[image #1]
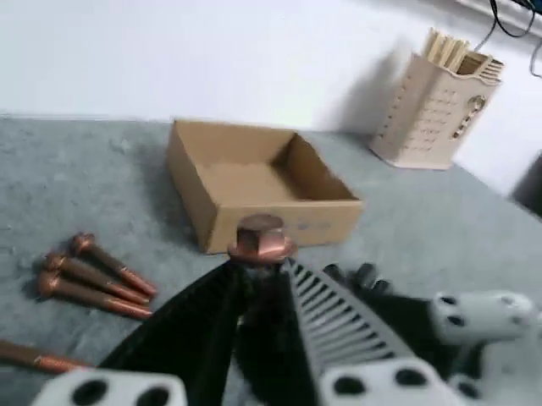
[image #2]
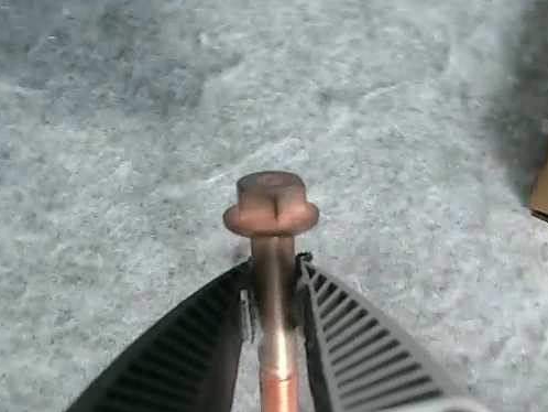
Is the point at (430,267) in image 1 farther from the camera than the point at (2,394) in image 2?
yes
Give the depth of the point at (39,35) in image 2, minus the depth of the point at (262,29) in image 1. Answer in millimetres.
-318
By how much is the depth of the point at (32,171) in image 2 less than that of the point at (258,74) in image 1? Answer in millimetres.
344
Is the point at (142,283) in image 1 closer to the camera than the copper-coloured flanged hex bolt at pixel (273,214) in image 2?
no
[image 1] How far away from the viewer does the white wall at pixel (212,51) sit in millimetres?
480
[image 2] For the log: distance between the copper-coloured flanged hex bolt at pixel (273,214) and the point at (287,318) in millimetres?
26
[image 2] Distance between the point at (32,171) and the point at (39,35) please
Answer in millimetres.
46
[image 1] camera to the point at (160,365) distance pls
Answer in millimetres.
82
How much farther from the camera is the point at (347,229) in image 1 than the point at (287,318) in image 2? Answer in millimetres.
282
